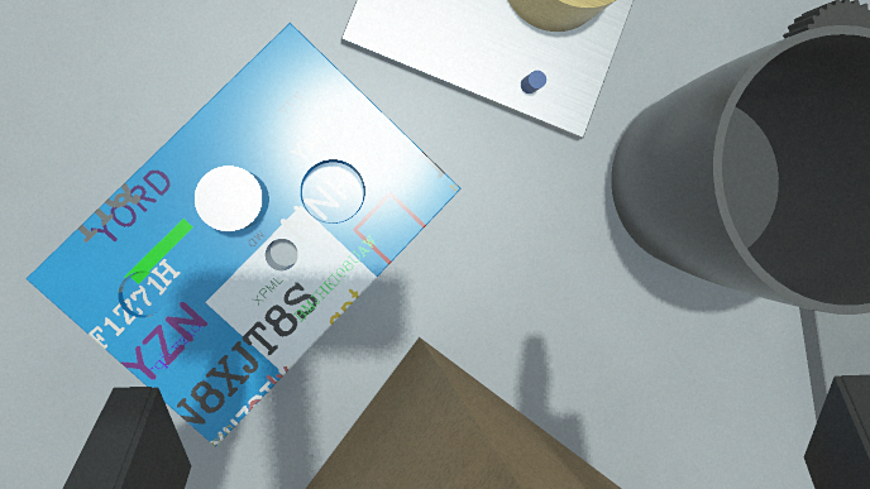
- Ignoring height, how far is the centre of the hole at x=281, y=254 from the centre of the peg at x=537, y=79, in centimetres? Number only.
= 11
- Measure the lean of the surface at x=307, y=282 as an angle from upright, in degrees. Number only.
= 90
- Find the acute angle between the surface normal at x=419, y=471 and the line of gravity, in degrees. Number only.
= 90
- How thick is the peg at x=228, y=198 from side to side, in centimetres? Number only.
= 2
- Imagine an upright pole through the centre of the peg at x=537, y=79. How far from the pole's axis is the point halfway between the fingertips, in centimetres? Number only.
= 10
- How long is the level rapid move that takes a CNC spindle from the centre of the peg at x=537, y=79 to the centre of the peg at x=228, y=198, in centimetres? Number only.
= 12
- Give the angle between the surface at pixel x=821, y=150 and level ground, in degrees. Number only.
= 86
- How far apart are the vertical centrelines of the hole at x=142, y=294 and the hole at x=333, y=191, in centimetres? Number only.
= 7
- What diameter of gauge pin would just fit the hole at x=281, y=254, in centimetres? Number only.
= 1
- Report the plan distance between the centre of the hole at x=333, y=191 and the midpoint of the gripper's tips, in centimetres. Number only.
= 5
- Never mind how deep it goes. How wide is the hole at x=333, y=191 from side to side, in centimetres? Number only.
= 2
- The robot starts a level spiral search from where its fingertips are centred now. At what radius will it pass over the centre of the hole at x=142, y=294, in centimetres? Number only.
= 9
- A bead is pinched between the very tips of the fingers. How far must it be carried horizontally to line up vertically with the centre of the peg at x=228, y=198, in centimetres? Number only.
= 7
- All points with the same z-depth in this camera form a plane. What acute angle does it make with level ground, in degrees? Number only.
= 7
